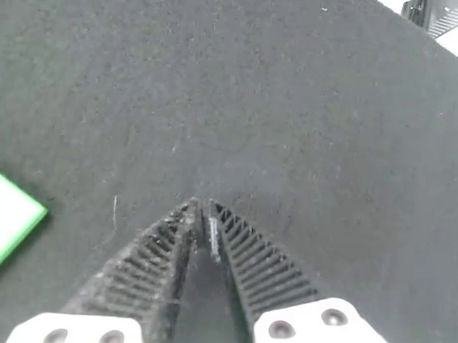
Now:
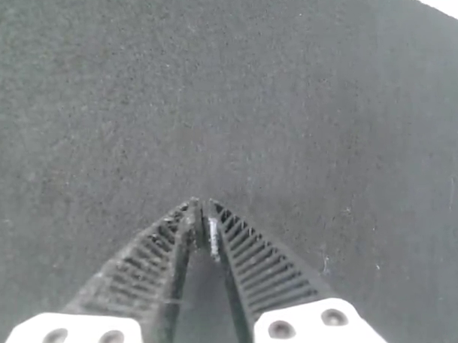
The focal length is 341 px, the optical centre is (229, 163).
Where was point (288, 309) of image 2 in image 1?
on the gripper
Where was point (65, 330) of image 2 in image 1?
on the gripper
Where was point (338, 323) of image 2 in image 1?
on the gripper
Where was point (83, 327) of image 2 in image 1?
on the gripper
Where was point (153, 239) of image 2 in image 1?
on the gripper
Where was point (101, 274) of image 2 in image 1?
on the gripper
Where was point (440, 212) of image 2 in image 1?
out of view
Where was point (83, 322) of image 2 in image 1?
on the gripper
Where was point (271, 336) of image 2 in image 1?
on the gripper
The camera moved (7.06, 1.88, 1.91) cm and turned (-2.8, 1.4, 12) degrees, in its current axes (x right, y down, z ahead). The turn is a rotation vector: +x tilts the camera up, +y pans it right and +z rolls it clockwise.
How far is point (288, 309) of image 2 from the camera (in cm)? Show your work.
Same point in image 1: it moves with the camera, so can't triangulate
Depth ≈ 8.2 cm
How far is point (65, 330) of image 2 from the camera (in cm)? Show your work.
Same point in image 1: it moves with the camera, so can't triangulate
Depth ≈ 7.4 cm
